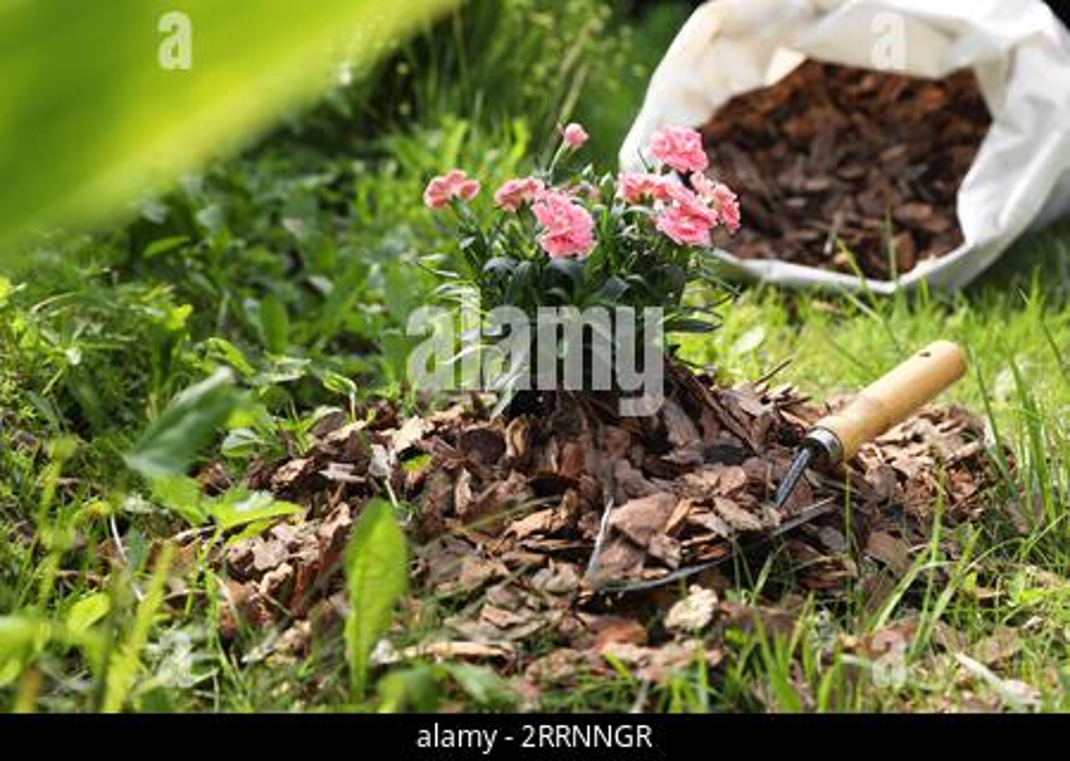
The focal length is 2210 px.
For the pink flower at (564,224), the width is 0.04 m.
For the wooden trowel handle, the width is 0.03 m.
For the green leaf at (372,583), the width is 0.03 m.
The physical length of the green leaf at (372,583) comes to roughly 0.10 m.
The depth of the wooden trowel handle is 1.44 m.
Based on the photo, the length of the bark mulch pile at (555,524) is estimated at 0.47 m.
